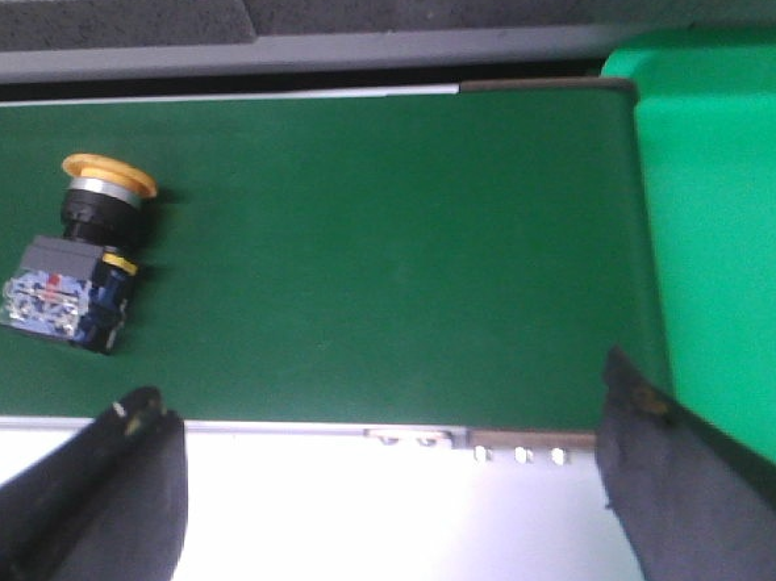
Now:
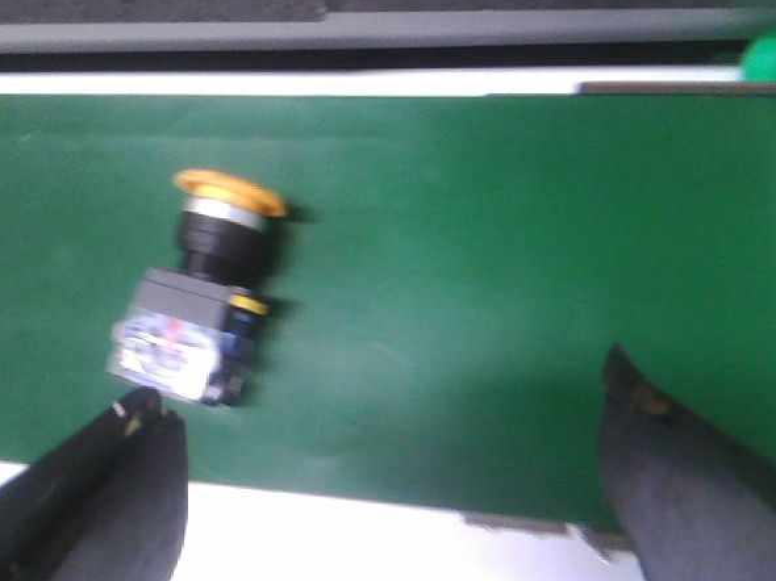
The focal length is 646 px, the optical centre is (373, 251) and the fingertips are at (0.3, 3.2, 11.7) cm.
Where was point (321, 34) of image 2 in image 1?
[253, 57]
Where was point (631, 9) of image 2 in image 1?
[506, 29]
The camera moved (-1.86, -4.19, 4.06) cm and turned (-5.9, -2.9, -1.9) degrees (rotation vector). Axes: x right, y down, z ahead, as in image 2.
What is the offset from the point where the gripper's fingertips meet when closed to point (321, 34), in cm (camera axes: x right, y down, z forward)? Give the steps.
In image 1: (253, 57)
Lens distortion: small
Corrected for the turn = (253, 57) rotated by (5.9, 2.9, 1.9) degrees = (290, -20)
Parallax in y = -20 - 34 = -54 px
Pixels from centre = -20 - 251 = -271 px
Depth = (focal length · move down - pixels from centre · move ahead) / parallax = (646 · (-4.19) - (-271) · 4.06) / (-54) = (-2706.74 - (-1100.26)) / (-54) = -1606.48 / (-54) = 29.7 cm
Right of the camera = (x - centre x) · depth / focal length = (321 - 373) · 29.7 / 646 = -2.4 cm
Down from the camera = (y - centre y) · depth / focal length = (34 - 251) · 29.7 / 646 = -10.0 cm
Offset = (right, down, depth) - fingertips = (-2.4, -10.0, 29.7) - (0.3, 3.2, 11.7) = (-2.7, -13.2, 18.0) cm
Between the fingers? no
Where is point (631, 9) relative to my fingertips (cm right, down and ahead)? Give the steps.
In image 1: (506, 29)
Lens distortion: small
Corrected for the turn = (506, 29) rotated by (5.9, 2.9, 1.9) degrees = (556, -46)
Parallax in x = 556 - 631 = -75 px
Pixels from centre = 556 - 373 = 183 px
Depth = (focal length · move right - pixels from centre · move ahead) / parallax = (646 · (-1.86) - 183 · 4.06) / (-75) = (-1201.56 - 742.98) / (-75) = -1944.54 / (-75) = 25.9 cm
Right of the camera = (x - centre x) · depth / focal length = (631 - 373) · 25.9 / 646 = 10.3 cm
Down from the camera = (y - centre y) · depth / focal length = (9 - 251) · 25.9 / 646 = -9.7 cm
Offset = (right, down, depth) - fingertips = (10.3, -9.7, 25.9) - (0.3, 3.2, 11.7) = (10.0, -12.9, 14.2) cm
Between the fingers? no
